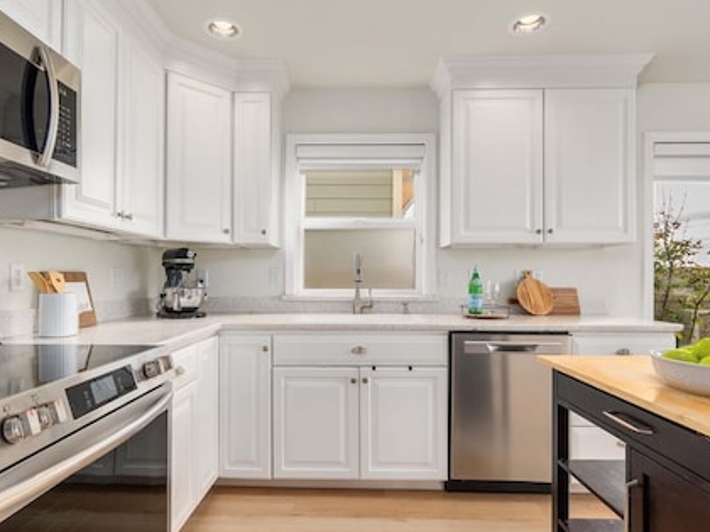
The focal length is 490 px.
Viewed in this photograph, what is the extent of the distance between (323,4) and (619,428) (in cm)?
211

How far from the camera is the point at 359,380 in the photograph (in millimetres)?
2497

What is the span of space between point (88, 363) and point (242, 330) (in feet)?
4.18

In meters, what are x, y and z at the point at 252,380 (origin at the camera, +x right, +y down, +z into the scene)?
(-0.54, 0.61, 2.49)

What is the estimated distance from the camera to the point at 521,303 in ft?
10.0

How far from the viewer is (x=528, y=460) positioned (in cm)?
248

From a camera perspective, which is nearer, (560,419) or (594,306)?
(560,419)

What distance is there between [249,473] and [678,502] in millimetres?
2007

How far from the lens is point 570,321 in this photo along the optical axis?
2.69 meters

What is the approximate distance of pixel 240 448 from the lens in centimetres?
246

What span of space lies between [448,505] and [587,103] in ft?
7.71

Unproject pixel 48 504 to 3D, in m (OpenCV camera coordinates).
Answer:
(-0.63, 0.49, 0.94)

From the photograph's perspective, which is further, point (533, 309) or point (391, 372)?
point (533, 309)

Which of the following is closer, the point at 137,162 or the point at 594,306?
the point at 137,162

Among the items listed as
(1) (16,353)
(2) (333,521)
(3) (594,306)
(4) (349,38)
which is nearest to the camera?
(1) (16,353)

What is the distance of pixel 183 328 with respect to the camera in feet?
7.06

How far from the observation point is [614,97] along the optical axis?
2.90m

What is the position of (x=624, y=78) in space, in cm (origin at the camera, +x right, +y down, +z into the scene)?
(152, -105, 290)

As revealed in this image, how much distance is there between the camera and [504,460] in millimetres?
2482

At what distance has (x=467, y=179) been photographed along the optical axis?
2895 millimetres

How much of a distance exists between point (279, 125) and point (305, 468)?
6.86 feet

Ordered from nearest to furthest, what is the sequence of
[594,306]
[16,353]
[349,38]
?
[16,353] < [349,38] < [594,306]

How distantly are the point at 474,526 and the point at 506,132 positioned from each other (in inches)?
83.4
